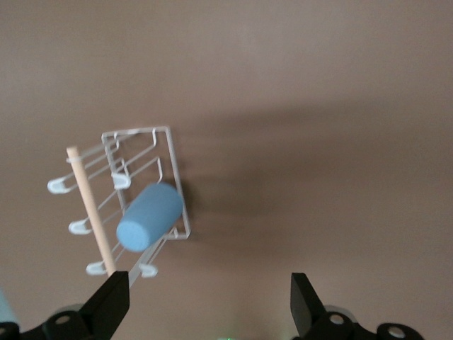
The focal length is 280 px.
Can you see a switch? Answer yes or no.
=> no
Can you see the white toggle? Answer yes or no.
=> no
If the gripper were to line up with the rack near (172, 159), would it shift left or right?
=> left
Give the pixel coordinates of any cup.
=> (149, 217)
